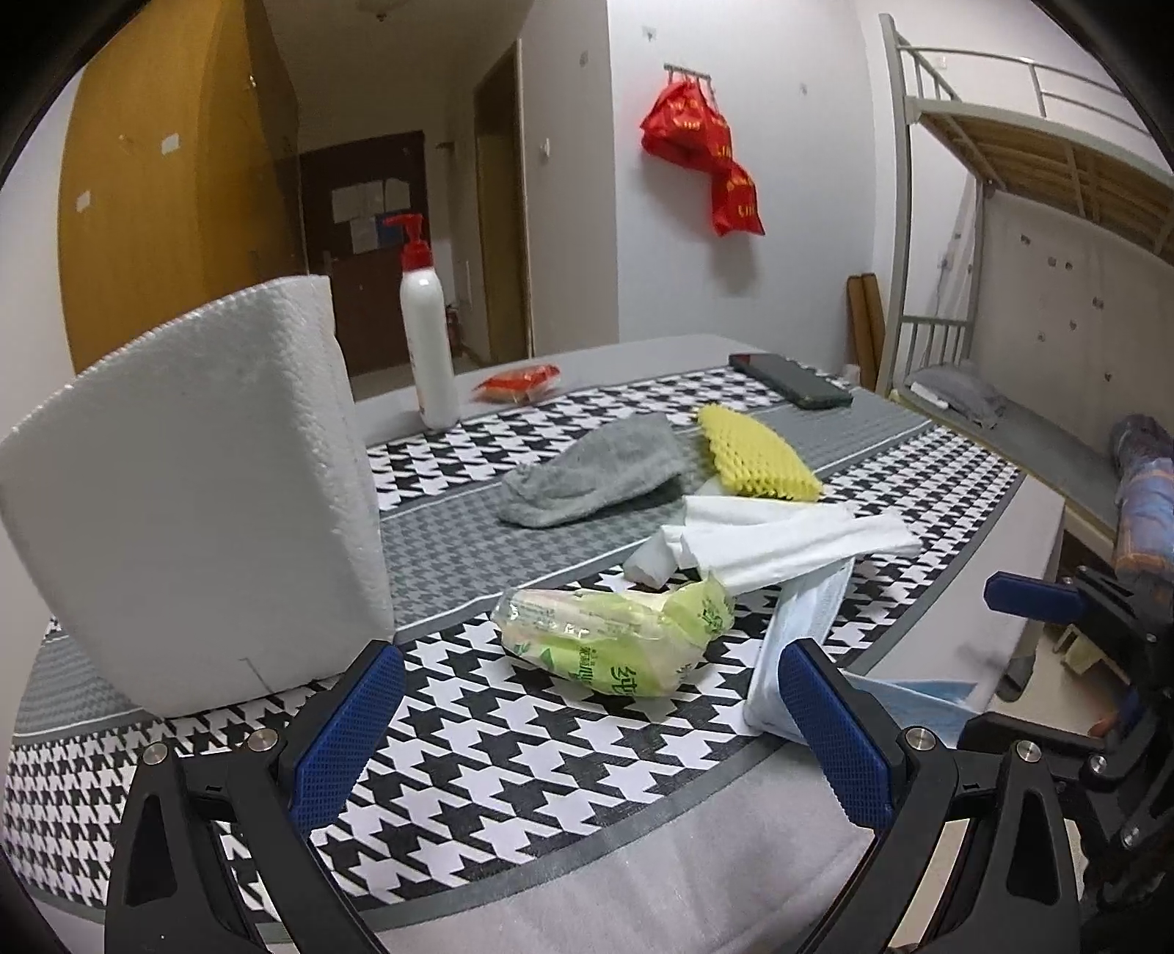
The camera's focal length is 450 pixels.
Question: Tell me how long the green plastic packet is, end to end. Answer in a sentence.
Answer: Measured end to end, the green plastic packet is approximately 84mm.

Question: Do you know how wide the green plastic packet is? Answer in a sentence.
Answer: From the image, the width of the green plastic packet is estimated at 38mm.

Question: Compare the grey sock at <625, 459> with the blue face mask: which one is closer to the camera? Answer in a sentence.
Answer: Out of the grey sock at <625, 459> and the blue face mask, closest to the camera is the blue face mask.

Question: what is distance between the green plastic packet at <625, 643> and the foam box at <250, 581>
Answer in a sentence.
Answer: The real-world distance between the green plastic packet at <625, 643> and the foam box at <250, 581> is approximately 143mm.

